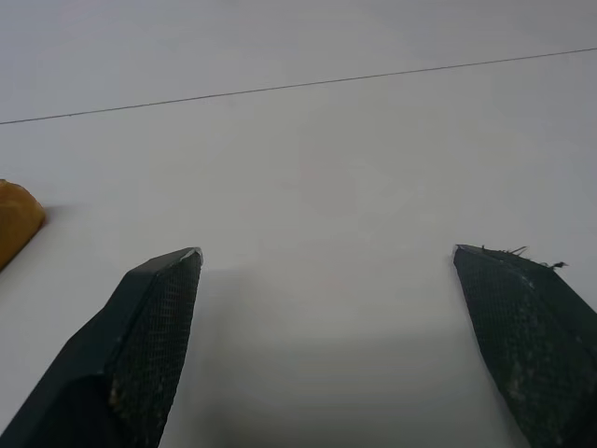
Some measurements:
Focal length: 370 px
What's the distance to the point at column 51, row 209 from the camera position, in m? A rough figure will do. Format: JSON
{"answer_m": 0.15}
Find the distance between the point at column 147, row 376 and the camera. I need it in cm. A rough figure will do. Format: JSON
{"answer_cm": 7}
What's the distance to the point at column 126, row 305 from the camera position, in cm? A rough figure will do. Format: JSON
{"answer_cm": 7}
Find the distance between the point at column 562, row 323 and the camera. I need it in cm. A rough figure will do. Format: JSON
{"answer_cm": 6}
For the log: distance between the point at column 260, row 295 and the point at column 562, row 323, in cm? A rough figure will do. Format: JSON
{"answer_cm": 7}
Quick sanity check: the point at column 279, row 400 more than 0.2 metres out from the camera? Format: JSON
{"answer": false}
